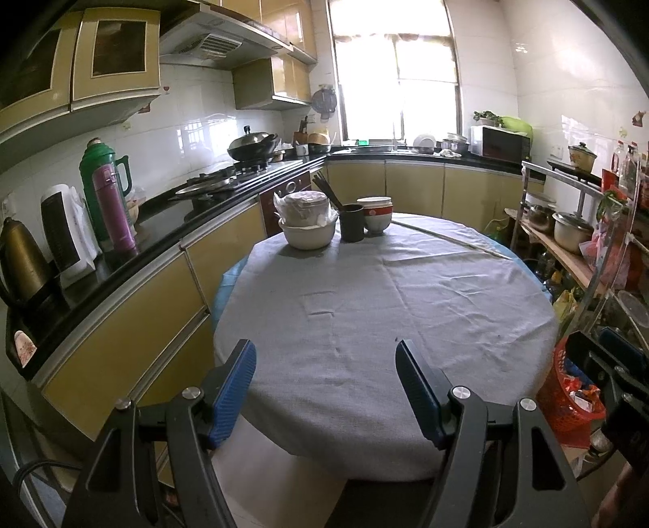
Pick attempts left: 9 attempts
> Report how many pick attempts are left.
There are 9 attempts left.
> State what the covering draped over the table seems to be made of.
It seems to be made of fabric.
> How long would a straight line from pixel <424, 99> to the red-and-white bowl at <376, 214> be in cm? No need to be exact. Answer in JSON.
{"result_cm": 186}
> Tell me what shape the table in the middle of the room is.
The table has a rounded shape.
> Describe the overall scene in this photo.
This is a kitchen with glossy tan cabinets, a dark countertop along the left and back, and a bright window. A cloth-covered table holding a few containers stands in the middle, with a crowded shelf rack on the right. Black gripper jaws with blue pads reach in from the bottom edge.
